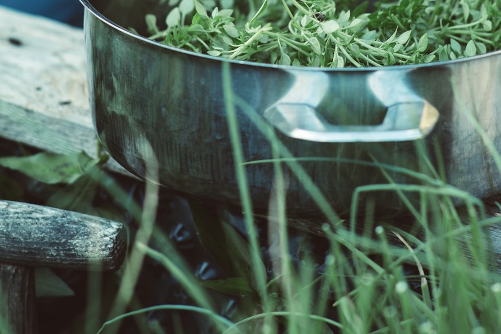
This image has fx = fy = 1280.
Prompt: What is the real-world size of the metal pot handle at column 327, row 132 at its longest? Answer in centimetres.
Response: 8.7 cm

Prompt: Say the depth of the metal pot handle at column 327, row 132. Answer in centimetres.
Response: 65.0 cm

